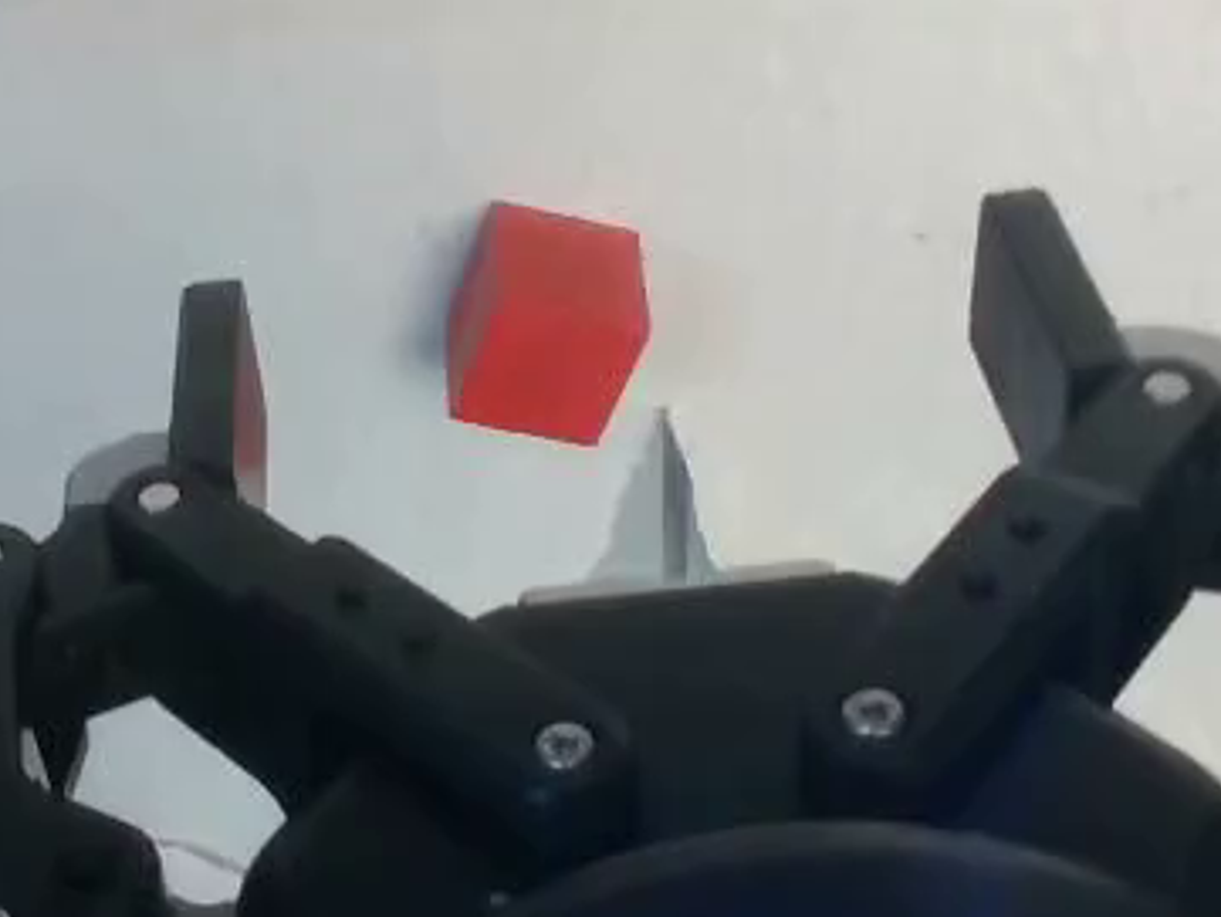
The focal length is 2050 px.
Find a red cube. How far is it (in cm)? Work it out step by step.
Position in the image: (546, 336)
Edges: (525, 431), (573, 216)
Span in the image = sqrt((573 - 525)^2 + (431 - 216)^2) = 220 px
True span: about 6.8 cm
Depth = focal length * true span / span in the image = 2050 * 6.8 / 220 = 63.4 cm
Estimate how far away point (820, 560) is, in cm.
74.6
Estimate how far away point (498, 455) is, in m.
0.711
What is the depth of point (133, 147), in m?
0.624
